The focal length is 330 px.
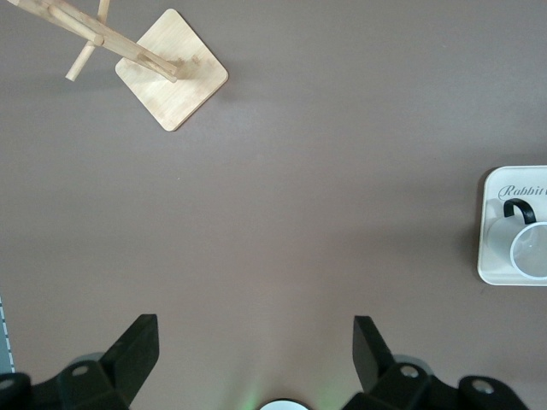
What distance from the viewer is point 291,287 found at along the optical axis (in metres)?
0.669

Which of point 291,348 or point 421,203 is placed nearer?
point 421,203

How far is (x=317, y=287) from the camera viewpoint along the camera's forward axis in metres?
0.663

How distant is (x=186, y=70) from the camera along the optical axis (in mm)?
608

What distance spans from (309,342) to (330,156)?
1.258 ft

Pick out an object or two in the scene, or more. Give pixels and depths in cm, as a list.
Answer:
- tray (490, 219): 60.1 cm
- cup (528, 247): 60.3 cm
- rack (166, 73): 52.3 cm

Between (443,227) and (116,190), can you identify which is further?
(116,190)

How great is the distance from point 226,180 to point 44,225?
41.6cm

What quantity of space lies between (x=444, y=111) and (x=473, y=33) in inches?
5.20

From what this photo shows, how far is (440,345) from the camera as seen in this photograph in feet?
2.151

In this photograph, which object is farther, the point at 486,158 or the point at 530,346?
the point at 530,346

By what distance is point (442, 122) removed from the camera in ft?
1.916

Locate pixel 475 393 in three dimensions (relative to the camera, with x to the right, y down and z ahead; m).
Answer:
(0.057, 0.053, 0.094)

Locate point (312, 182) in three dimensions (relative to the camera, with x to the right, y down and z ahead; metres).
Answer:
(0.068, -0.050, 0.628)

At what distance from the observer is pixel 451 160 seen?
0.593 meters

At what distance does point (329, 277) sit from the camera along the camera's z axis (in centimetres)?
65.6

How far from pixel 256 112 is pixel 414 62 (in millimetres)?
289

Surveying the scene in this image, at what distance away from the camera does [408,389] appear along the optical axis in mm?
97
